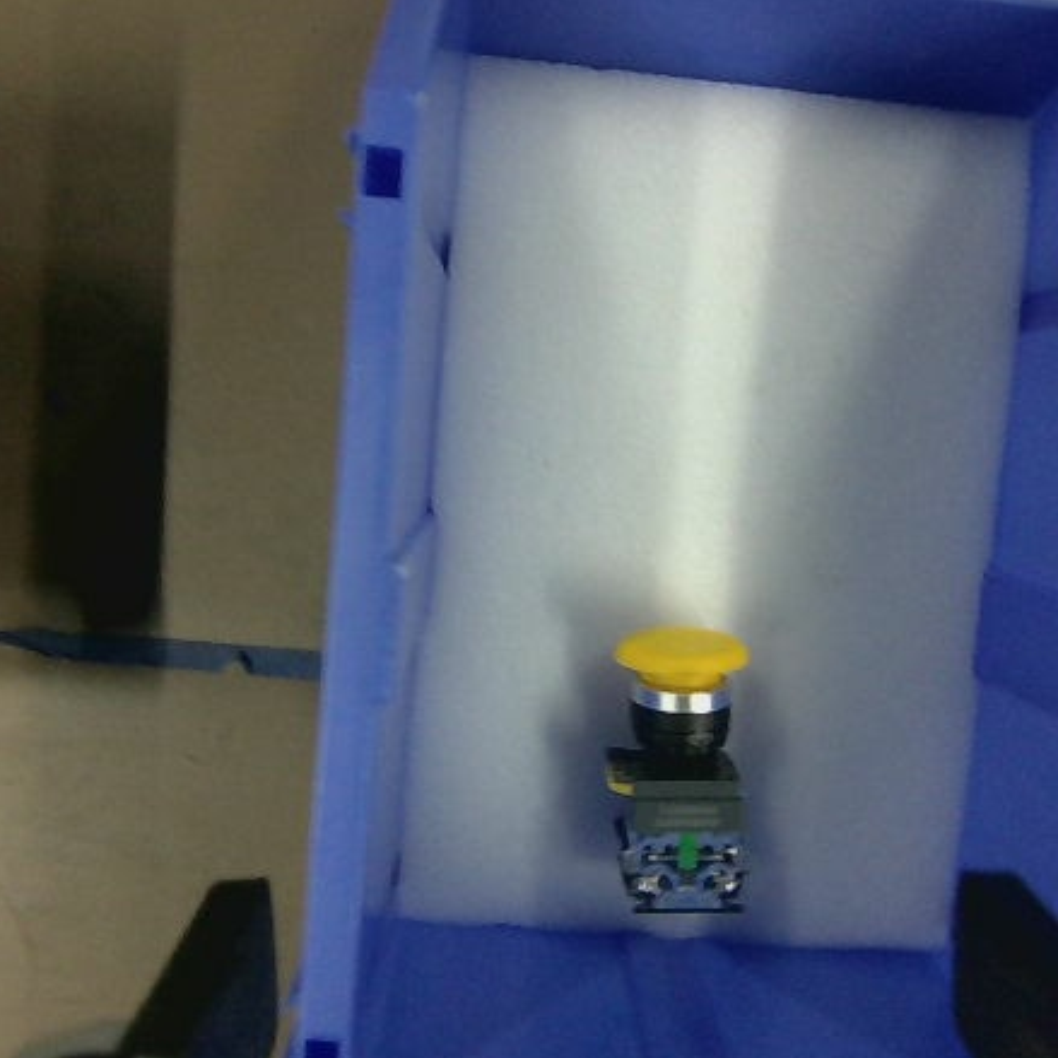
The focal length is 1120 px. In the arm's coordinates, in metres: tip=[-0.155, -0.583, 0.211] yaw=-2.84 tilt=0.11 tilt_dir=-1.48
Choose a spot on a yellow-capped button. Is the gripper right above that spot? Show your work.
Yellow-capped button: pixel (673, 659)
Going straight down, the gripper lands at: (553, 679)
Error right in the picture ≈ 0.031 m
Error up in the picture ≈ 0.010 m
Picture right, in the arm's axes = (cos(yaw), sin(yaw)) = (cos(-2.84), sin(-2.84)) = (-0.955, -0.297)
Picture up, in the arm's axes = (-sin(yaw), cos(yaw)) = (0.297, -0.955)
Move = error right * picture right + error up * picture up = 0.031 * (-0.955, -0.297) + 0.010 * (0.297, -0.955) = (-0.027, -0.019) m
Target = tip + move = (-0.155, -0.583) + (-0.027, -0.019) = (-0.182, -0.602) m
Distance to move = sqrt((-0.027)^2 + (-0.019)^2) = 0.033 m
Lined up (within 0.02 m)? 0.033 >= 0.02, so no
